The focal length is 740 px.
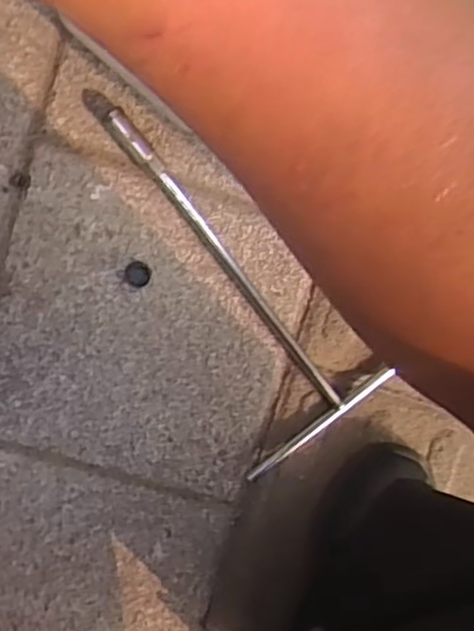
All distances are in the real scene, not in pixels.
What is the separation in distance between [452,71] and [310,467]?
0.506m

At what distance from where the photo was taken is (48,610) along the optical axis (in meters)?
0.623

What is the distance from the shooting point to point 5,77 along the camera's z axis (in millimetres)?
560

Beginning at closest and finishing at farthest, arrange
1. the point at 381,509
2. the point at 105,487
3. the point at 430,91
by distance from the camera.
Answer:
the point at 430,91 → the point at 381,509 → the point at 105,487

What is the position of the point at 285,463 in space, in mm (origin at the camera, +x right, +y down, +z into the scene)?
(41, 127, 638)

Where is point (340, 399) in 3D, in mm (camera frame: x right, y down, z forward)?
(86, 70, 619)

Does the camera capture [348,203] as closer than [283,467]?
Yes

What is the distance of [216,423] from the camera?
623 mm

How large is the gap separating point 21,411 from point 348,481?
0.926 ft

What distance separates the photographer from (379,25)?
160 millimetres

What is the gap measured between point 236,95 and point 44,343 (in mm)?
465

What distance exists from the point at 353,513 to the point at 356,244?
43.5 centimetres

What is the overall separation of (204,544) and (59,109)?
380 mm

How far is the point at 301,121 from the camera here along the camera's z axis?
16.4 centimetres

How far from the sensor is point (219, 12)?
0.500ft

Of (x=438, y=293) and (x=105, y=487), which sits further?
(x=105, y=487)

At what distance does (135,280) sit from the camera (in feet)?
1.943

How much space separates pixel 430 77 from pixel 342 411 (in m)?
0.476

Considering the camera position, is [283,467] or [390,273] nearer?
[390,273]

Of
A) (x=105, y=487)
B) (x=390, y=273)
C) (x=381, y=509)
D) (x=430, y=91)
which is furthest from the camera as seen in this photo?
(x=105, y=487)

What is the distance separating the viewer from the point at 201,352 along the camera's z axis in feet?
2.015

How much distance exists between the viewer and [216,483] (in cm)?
63.1

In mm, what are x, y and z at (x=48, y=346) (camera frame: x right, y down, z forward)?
(-153, 26, 596)
